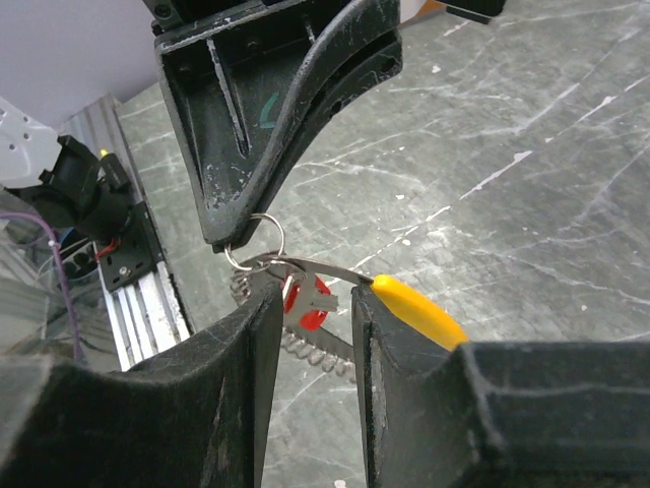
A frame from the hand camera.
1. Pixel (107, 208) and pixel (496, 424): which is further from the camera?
Pixel (107, 208)
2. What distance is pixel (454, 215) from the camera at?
17.2 inches
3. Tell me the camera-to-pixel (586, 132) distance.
17.3 inches
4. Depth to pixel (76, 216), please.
18.9 inches
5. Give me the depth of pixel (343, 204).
18.9 inches
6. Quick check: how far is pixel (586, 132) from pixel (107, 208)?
23.1 inches
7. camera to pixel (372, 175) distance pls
19.2 inches
